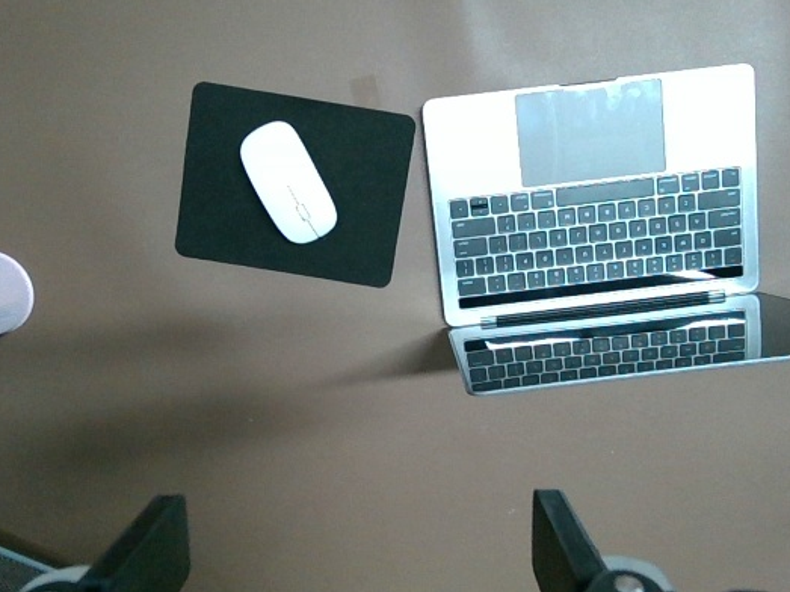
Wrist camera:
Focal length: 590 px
Question: Tell me how far the end effector's fingertips are from the laptop @ (595,206).
Answer: 44.5 cm

